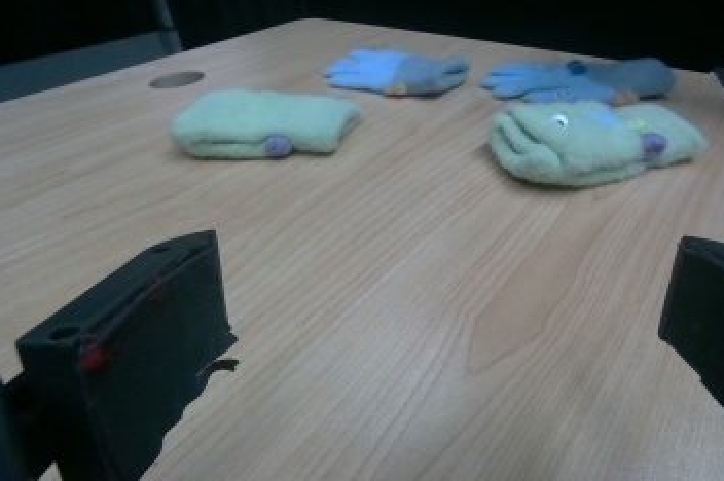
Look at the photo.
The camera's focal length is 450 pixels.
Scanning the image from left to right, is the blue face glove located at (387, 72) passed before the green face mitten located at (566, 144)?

yes

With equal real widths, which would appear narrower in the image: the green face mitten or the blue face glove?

the blue face glove

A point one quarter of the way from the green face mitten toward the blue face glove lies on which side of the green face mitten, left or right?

left

